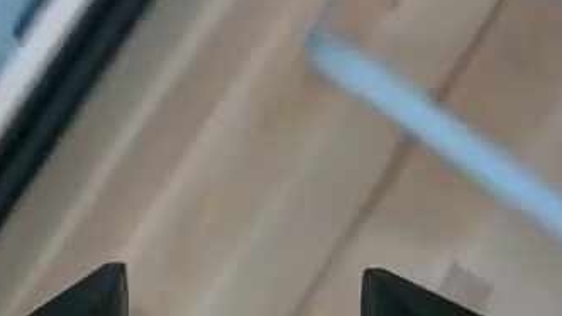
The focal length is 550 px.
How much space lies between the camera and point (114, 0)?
0.26m

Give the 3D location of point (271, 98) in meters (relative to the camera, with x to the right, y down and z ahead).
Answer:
(-0.006, -0.028, 0.269)

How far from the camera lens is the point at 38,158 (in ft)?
0.84

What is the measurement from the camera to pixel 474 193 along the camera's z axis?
27.3cm

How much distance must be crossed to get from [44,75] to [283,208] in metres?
0.13

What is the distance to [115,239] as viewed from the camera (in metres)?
0.26

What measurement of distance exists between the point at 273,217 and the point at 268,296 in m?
0.04

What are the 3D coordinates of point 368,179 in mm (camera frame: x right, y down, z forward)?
(40, 11, 269)

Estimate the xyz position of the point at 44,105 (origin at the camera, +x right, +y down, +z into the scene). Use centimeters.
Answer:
(-11.6, -2.6, 25.7)

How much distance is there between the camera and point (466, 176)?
274 millimetres

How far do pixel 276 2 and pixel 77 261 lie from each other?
0.16m

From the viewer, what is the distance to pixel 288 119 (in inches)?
10.58

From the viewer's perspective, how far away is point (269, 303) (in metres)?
0.26

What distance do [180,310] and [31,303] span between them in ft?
0.24

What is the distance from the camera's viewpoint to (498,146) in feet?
0.91

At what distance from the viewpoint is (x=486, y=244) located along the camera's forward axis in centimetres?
27.1

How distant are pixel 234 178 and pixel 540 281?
151 millimetres

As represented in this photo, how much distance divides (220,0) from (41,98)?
10.0cm
